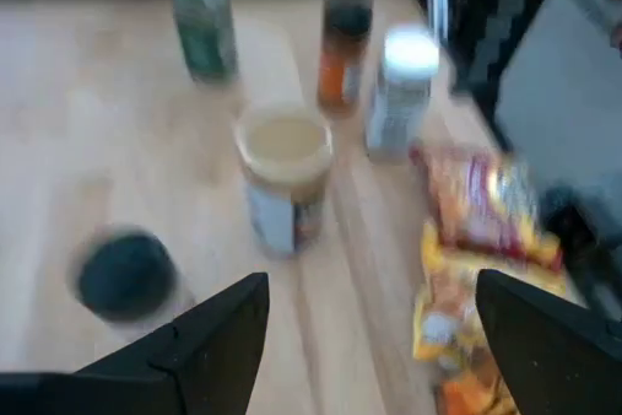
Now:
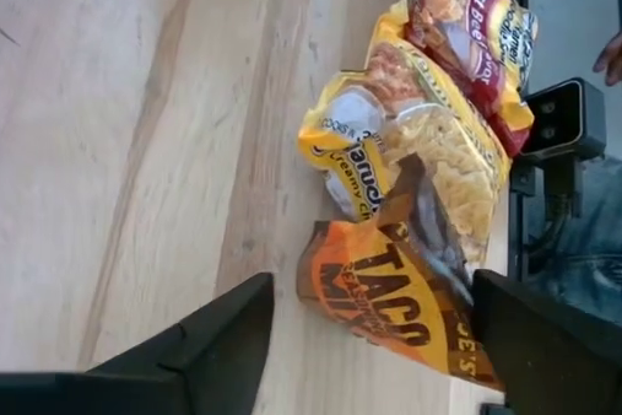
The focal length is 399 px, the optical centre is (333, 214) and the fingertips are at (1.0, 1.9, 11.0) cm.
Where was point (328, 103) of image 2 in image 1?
[420, 327]
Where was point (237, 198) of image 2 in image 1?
[387, 401]
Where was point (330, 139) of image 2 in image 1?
[434, 347]
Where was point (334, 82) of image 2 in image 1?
[417, 312]
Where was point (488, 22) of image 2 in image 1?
[489, 196]
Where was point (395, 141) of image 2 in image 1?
[472, 330]
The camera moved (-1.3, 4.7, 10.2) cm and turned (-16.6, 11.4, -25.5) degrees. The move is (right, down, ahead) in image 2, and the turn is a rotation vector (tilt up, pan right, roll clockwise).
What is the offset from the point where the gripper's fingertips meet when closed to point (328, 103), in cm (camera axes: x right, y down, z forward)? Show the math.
In image 1: (420, 327)
Lens distortion: small
Corrected for the turn = (420, 327) rotated by (16.6, -11.4, 25.5) degrees = (310, 219)
Shift in y = 219 - 103 = 116 px
Pixels from centre = 219 - 214 = 5 px
Depth = (focal length * move down - pixels from centre * move ahead) / shift = (399 * 4.7 - 5 * 10.2) / 116 = (1875.3 - 51) / 116 = 1824.3 / 116 = 15.7 cm
Right of the camera = (x - centre x) * depth / focal length = (328 - 333) * 15.7 / 399 = -0.2 cm
Down from the camera = (y - centre y) * depth / focal length = (103 - 214) * 15.7 / 399 = -4.4 cm
Offset = (right, down, depth) - fingertips = (-0.2, -4.4, 15.7) - (1.0, 1.9, 11.0) = (-1.2, -6.3, 4.7) cm
Between the fingers? no
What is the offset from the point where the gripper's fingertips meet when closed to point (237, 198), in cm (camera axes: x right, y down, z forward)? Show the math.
In image 1: (387, 401)
Lens distortion: small
Corrected for the turn = (387, 401) rotated by (16.6, -11.4, 25.5) degrees = (253, 266)
Shift in y = 266 - 198 = 68 px
Pixels from centre = 266 - 214 = 52 px
Depth = (focal length * move down - pixels from centre * move ahead) / shift = (399 * 4.7 - 52 * 10.2) / 68 = (1875.3 - 530.4) / 68 = 1344.9 / 68 = 19.8 cm
Right of the camera = (x - centre x) * depth / focal length = (237 - 333) * 19.8 / 399 = -4.8 cm
Down from the camera = (y - centre y) * depth / focal length = (198 - 214) * 19.8 / 399 = -0.8 cm
Offset = (right, down, depth) - fingertips = (-4.8, -0.8, 19.8) - (1.0, 1.9, 11.0) = (-5.8, -2.7, 8.8) cm
Between the fingers? no
